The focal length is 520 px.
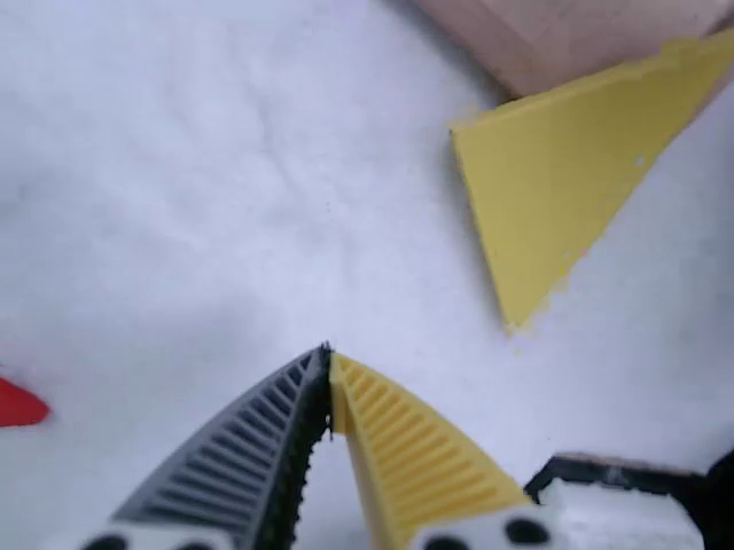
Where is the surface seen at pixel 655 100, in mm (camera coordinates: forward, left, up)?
(132, -73, 45)

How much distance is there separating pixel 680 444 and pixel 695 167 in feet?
0.316

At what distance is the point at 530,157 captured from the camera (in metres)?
0.137

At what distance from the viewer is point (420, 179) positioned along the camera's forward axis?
14.6 centimetres

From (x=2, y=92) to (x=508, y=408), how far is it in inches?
6.97

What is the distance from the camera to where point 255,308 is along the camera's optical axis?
0.162 m

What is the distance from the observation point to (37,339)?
16.8 cm

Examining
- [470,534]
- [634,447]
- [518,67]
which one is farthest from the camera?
[634,447]

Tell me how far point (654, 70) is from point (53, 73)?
0.507ft

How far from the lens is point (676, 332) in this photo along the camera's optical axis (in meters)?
0.162

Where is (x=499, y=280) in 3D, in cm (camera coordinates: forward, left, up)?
(14.9, -3.8, -0.1)

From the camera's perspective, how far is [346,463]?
187 millimetres

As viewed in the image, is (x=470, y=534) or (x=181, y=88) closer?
(x=470, y=534)

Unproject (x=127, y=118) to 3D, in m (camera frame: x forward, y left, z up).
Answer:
(0.141, 0.065, 0.043)

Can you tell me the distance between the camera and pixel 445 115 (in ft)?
0.457

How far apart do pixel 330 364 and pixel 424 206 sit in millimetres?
55

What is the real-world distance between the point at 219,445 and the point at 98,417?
111 mm

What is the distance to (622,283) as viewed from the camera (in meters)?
0.156

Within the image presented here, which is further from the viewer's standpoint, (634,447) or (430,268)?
(634,447)

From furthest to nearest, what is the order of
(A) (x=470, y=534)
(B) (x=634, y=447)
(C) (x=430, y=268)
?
1. (B) (x=634, y=447)
2. (C) (x=430, y=268)
3. (A) (x=470, y=534)

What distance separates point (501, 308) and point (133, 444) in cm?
13.5

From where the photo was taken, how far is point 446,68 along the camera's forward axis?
13.5 cm

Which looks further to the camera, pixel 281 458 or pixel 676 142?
pixel 676 142
